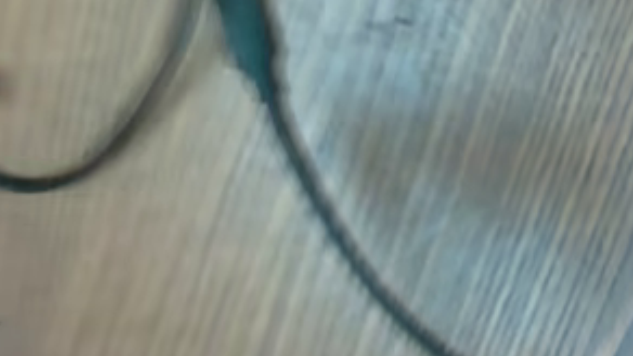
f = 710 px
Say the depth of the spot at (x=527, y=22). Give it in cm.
19.0 centimeters from the camera.

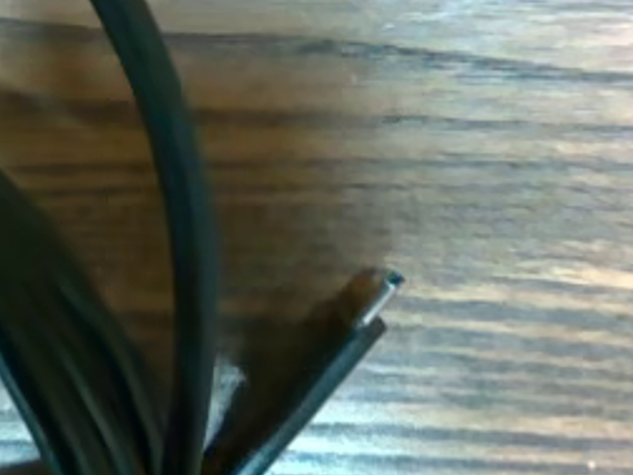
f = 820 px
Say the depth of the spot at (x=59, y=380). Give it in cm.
8.5 centimeters from the camera.

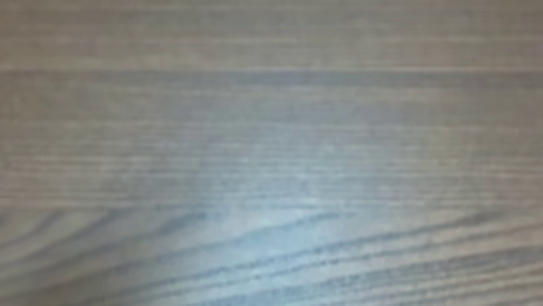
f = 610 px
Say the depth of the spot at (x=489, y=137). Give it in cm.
40.7 centimeters from the camera.

